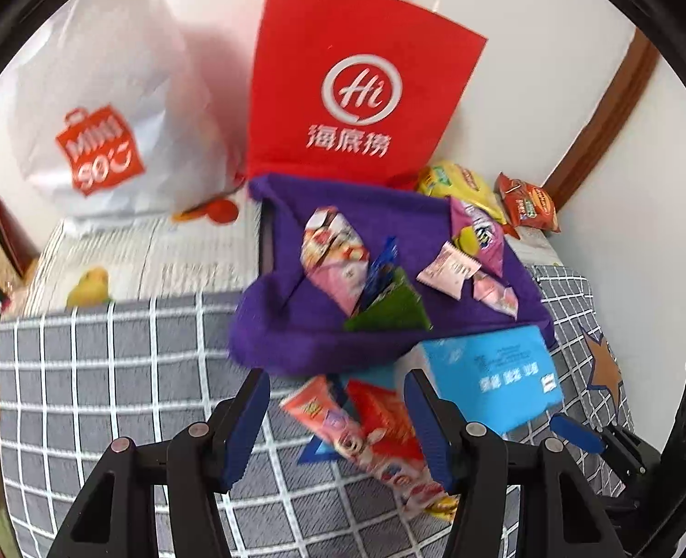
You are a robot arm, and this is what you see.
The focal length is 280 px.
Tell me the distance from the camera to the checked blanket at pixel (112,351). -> Roughly 171 mm.
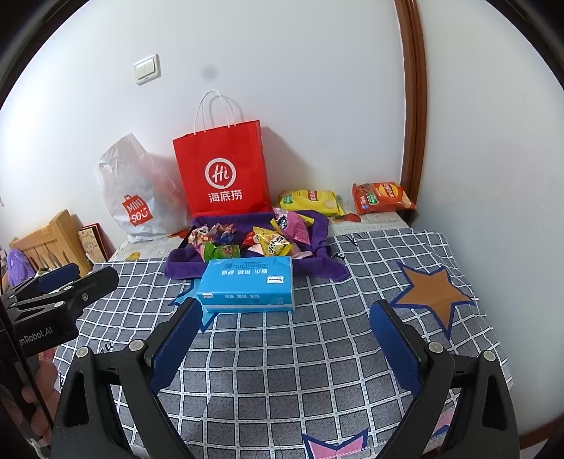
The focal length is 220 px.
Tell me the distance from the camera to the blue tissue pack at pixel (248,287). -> Roughly 328 mm.
